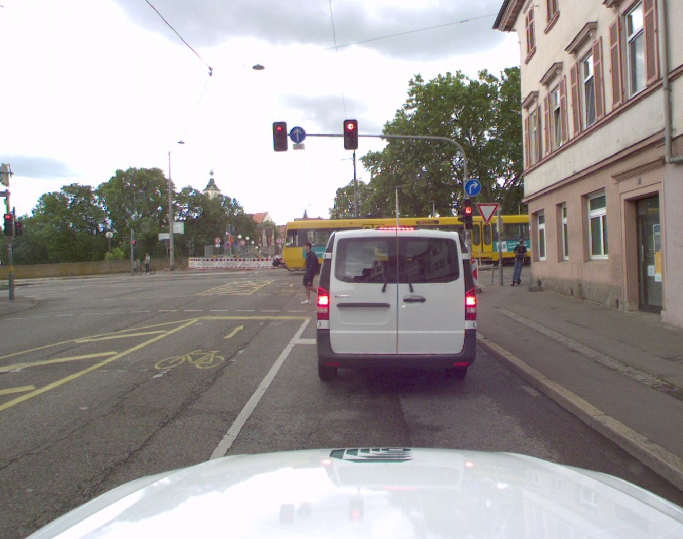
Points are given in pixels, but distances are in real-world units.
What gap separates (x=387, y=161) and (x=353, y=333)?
39878mm

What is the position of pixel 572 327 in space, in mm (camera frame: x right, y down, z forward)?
(4564, 1116, 9620)

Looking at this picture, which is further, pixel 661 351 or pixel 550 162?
pixel 550 162

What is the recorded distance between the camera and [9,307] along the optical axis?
1693 centimetres

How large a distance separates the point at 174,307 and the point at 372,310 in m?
10.1

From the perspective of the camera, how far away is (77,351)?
8.38 m

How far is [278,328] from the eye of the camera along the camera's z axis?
10.6 meters

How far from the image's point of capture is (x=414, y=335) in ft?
18.2

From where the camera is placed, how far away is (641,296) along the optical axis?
11.0 metres

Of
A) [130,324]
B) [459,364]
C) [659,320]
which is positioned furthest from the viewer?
[130,324]

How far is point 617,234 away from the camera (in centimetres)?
1147

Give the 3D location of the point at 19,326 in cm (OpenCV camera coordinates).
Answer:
(-742, 130, 1193)

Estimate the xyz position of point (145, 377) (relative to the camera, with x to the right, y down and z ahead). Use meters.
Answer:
(-2.50, 1.35, 6.54)

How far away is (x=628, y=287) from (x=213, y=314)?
392 inches

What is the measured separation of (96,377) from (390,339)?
3908 mm

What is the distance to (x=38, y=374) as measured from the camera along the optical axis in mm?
6841

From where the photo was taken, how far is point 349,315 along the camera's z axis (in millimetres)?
5553

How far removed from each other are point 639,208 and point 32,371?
39.0 ft

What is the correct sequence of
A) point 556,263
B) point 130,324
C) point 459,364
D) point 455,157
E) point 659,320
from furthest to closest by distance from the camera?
point 455,157 > point 556,263 > point 130,324 > point 659,320 > point 459,364

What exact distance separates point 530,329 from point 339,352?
17.0ft

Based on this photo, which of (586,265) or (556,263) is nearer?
(586,265)

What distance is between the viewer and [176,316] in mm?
12533

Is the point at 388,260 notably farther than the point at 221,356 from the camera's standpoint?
No
